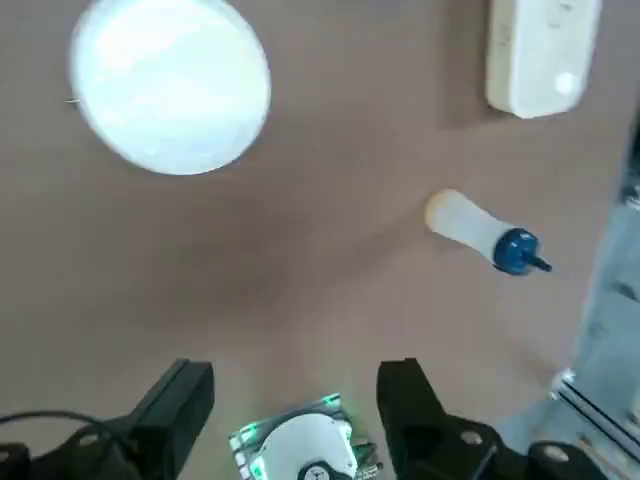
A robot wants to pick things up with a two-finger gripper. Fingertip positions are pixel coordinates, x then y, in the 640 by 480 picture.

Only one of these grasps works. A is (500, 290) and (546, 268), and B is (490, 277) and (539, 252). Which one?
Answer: B

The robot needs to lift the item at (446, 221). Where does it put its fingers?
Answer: [[487, 269], [535, 233]]

